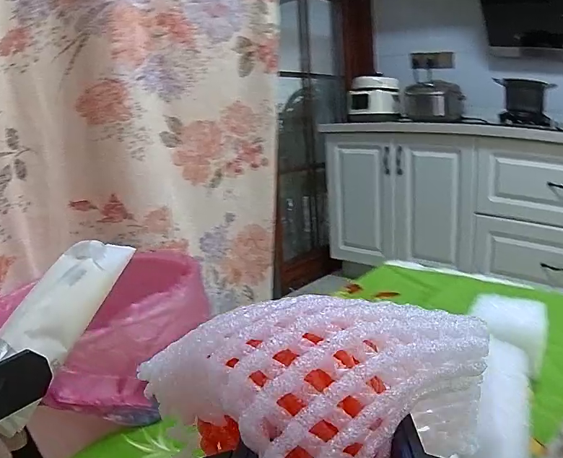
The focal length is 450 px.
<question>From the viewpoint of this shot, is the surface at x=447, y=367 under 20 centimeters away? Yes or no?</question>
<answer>yes</answer>
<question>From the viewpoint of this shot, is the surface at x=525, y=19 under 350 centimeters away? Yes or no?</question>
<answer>yes</answer>
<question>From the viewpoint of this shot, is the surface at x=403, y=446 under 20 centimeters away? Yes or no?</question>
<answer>yes</answer>
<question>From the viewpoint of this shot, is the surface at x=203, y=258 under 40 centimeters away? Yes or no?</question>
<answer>no</answer>
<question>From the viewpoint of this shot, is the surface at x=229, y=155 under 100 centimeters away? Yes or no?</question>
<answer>yes</answer>
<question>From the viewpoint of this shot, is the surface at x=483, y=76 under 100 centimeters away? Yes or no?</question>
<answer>no</answer>
